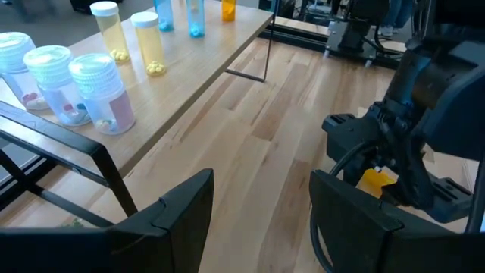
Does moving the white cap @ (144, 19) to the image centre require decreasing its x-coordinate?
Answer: no
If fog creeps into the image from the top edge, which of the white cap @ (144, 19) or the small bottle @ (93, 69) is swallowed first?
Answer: the white cap
